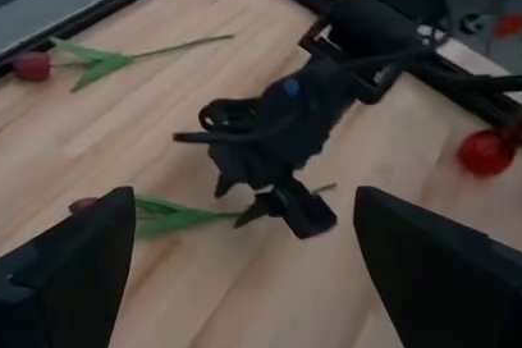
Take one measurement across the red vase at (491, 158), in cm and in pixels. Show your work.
True size ≈ 6.6 cm
Edges: (489, 129), (493, 174)
Size in pixels = √((493 − 489)² + (174 − 129)²) = 45 px
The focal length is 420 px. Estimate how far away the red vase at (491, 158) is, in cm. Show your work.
Depth = focal length × true size / size in pixels = 420 × 6.6 / 45 = 61.6 cm
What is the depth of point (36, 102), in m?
0.522
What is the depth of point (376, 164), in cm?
59.3
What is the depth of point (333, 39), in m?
0.355
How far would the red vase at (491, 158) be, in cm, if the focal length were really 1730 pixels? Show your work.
Depth = focal length × true size / size in pixels = 1730 × 6.6 / 45 = 253.7 cm
